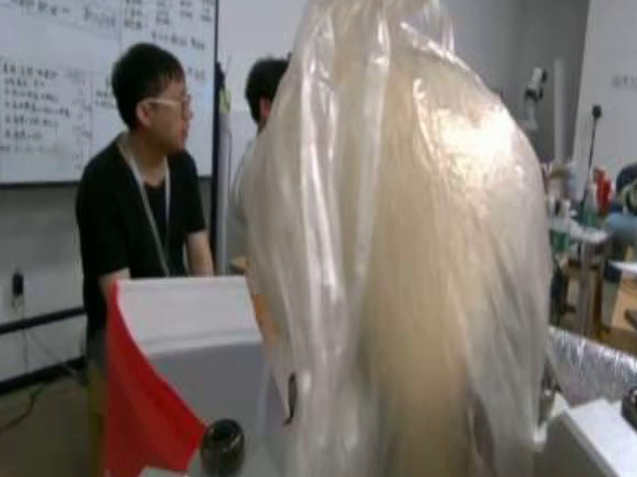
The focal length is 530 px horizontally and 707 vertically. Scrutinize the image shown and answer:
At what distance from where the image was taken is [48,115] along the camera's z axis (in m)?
2.27

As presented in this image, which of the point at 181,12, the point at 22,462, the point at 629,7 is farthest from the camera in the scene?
the point at 629,7

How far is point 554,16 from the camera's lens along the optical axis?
18.066 ft

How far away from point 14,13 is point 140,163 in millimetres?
876

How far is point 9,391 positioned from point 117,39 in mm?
1266

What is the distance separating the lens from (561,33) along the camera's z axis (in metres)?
5.46

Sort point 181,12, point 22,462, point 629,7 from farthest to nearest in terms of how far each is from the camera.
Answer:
point 629,7 > point 181,12 > point 22,462

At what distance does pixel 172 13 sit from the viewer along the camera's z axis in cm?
263.7

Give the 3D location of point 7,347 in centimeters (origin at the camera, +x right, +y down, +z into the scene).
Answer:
(-136.3, 36.2, 242.8)

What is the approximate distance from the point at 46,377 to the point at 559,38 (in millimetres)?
5263

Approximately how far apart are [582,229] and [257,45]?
1.94 metres

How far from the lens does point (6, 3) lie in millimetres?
2095

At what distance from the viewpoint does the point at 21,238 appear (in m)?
2.41

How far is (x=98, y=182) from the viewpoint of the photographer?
1.65 m

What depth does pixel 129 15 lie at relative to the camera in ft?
8.11

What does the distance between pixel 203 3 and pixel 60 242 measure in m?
1.12

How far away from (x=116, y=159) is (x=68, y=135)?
2.661 feet

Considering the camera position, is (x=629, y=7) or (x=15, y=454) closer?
(x=15, y=454)

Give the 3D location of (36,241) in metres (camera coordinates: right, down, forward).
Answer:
(-1.252, 0.012, 2.459)

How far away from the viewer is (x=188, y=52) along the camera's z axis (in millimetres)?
2739

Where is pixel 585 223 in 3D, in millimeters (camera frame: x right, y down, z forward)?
(1309, -55, 2501)

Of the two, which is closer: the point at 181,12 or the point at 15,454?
the point at 15,454
